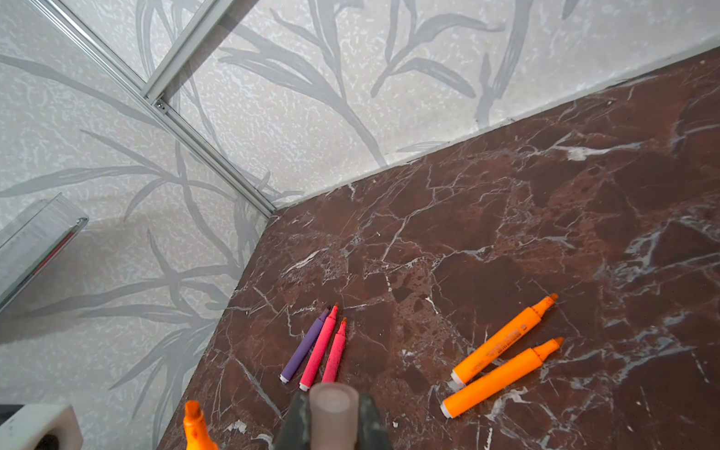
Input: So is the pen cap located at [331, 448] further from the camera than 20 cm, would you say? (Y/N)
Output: N
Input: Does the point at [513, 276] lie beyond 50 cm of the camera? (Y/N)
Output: N
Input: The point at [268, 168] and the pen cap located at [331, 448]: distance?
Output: 76.1 cm
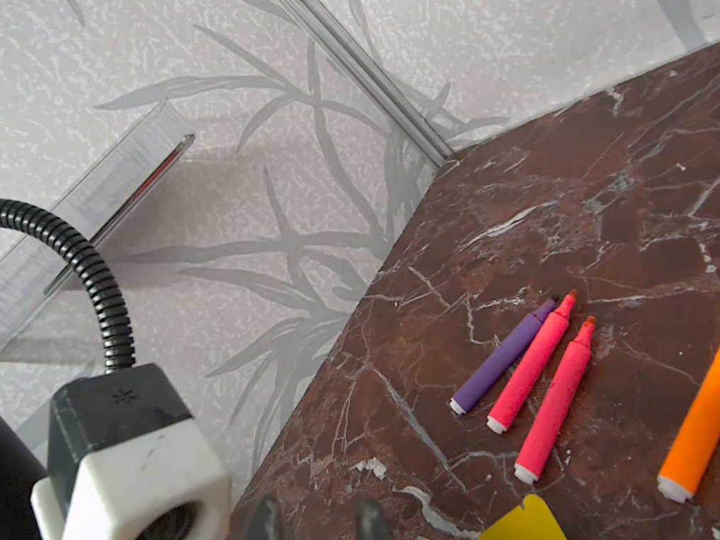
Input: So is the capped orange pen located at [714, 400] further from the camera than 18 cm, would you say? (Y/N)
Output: Y
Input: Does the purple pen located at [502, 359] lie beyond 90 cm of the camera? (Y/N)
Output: N
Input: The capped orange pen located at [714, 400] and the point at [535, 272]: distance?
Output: 20.2 cm
